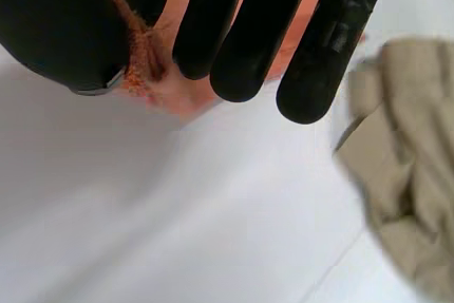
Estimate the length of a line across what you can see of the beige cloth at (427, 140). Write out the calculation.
Real size ≈ 20.9 cm
Endpoints: (427, 40), (427, 291)
Size in pixels = 291 - 40 = 251 px
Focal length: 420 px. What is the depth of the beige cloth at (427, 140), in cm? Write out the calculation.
Depth = focal length × real size / size in pixels = 420 × 20.9 / 251 = 35.0 cm
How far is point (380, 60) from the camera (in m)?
0.364
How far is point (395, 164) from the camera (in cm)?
33.3
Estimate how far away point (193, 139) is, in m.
0.280
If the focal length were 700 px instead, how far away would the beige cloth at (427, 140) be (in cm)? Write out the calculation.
Depth = focal length × real size / size in pixels = 700 × 20.9 / 251 = 58.3 cm
